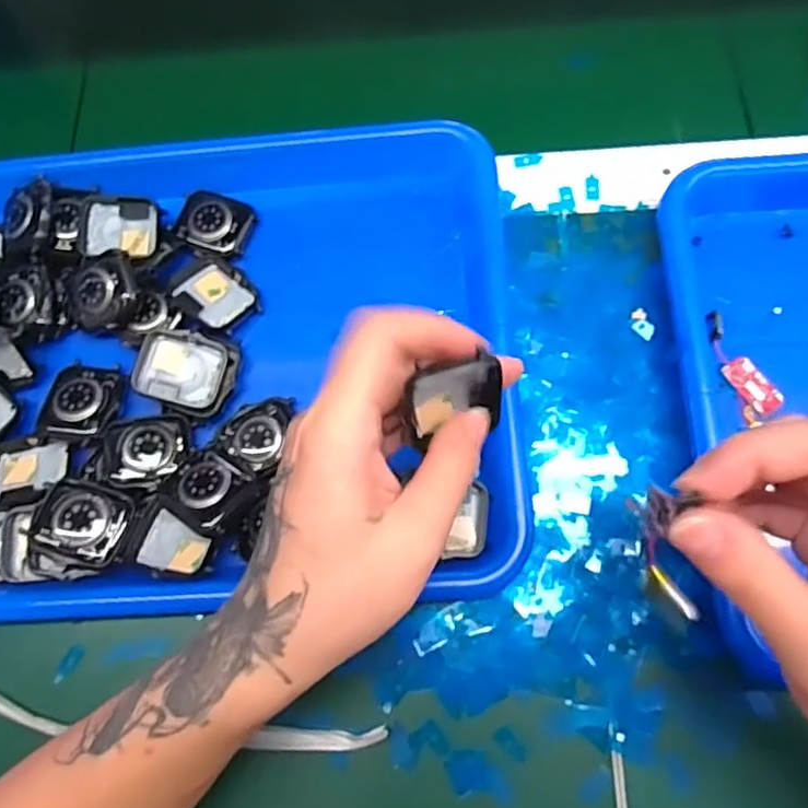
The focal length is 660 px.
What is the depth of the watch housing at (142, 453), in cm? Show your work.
Opposite edges: (97, 453), (186, 453)
Actual span ≈ 4.5 cm
Span in pixels = 186 − 97 = 89 px
Depth = focal length × actual span ÷ span in pixels = 660 × 4.5 ÷ 89 = 33.4 cm
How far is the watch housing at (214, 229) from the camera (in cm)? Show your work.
Opposite edges: (179, 213), (249, 238)
Actual span ≈ 4.2 cm
Span in pixels = √((249 − 179)² + (238 − 213)²) = 74 px
Depth = focal length × actual span ÷ span in pixels = 660 × 4.2 ÷ 74 = 37.5 cm
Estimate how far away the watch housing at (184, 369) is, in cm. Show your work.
Opposite edges: (137, 354), (232, 389)
Actual span ≈ 5.3 cm
Span in pixels = √((232 − 137)² + (389 − 354)²) = 101 px
Depth = focal length × actual span ÷ span in pixels = 660 × 5.3 ÷ 101 = 34.6 cm
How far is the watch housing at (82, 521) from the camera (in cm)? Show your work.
Opposite edges: (37, 508), (124, 539)
Actual span ≈ 4.4 cm
Span in pixels = √((124 − 37)² + (539 − 508)²) = 92 px
Depth = focal length × actual span ÷ span in pixels = 660 × 4.4 ÷ 92 = 31.6 cm
